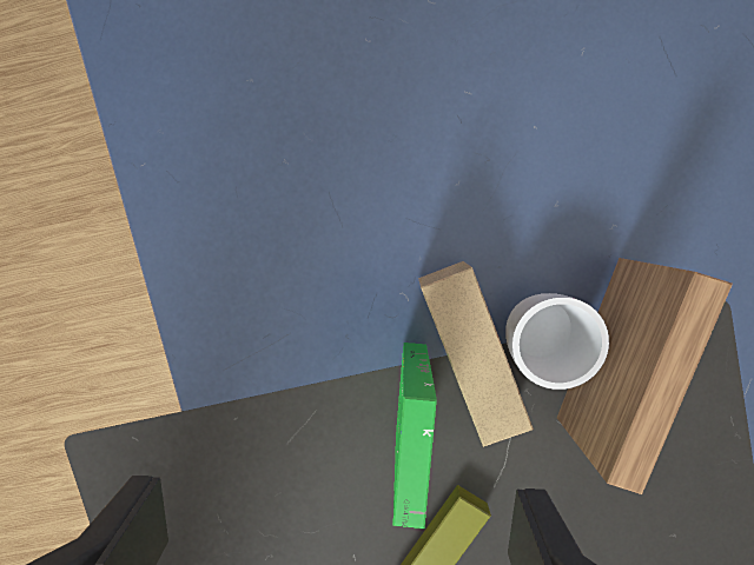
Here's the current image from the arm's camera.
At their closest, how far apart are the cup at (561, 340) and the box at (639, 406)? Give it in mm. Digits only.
4

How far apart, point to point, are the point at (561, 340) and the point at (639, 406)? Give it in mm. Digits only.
74

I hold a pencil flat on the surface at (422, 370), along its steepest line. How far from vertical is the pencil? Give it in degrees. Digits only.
0

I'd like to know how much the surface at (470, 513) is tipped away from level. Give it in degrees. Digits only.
1

